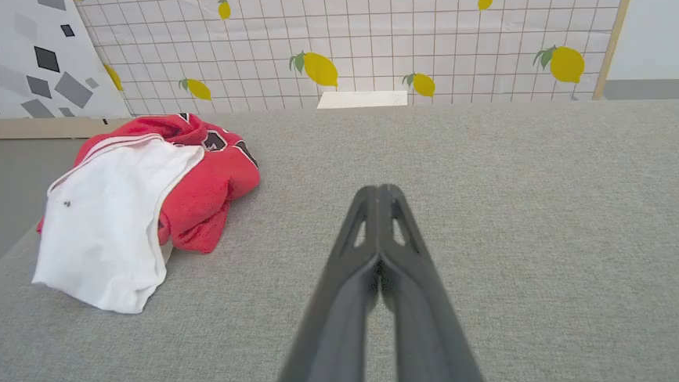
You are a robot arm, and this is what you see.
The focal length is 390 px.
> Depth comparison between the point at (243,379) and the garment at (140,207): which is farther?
the garment at (140,207)
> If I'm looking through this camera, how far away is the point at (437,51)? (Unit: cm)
~86.4 cm
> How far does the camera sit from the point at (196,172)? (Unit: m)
~0.279 m
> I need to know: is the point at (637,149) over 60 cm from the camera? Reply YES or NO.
NO
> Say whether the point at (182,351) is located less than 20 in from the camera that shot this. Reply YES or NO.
YES
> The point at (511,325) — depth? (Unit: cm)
~21.5 cm
